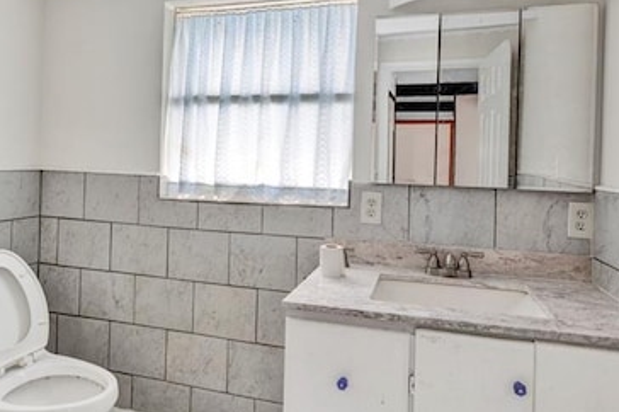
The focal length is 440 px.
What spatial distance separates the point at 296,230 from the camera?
190 cm

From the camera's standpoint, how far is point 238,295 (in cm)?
199

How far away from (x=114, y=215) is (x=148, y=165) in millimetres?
294

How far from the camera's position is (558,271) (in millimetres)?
1650

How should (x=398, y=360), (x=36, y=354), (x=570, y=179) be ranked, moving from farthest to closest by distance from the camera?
(x=36, y=354)
(x=570, y=179)
(x=398, y=360)

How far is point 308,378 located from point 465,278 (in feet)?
2.20

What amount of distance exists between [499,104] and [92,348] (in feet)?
6.91

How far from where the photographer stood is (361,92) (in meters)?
1.79

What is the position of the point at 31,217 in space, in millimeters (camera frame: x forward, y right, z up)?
(2179, -1372, -47)

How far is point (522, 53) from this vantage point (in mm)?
1573

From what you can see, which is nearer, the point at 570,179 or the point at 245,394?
the point at 570,179

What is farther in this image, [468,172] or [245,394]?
[245,394]

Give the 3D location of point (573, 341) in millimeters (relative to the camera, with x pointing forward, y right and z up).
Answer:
(1148, 645, -323)

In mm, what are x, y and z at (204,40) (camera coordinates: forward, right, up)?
(1969, -484, 769)

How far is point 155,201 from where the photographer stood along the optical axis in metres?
2.08

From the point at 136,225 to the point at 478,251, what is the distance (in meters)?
1.50

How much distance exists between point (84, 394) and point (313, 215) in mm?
1137

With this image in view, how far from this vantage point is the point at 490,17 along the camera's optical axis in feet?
5.19

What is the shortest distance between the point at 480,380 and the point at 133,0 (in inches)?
82.0

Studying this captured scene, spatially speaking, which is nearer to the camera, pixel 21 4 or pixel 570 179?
pixel 570 179

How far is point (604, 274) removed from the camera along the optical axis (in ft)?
4.96

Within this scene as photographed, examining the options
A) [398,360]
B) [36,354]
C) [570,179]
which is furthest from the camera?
[36,354]

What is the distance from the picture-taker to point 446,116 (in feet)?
5.49
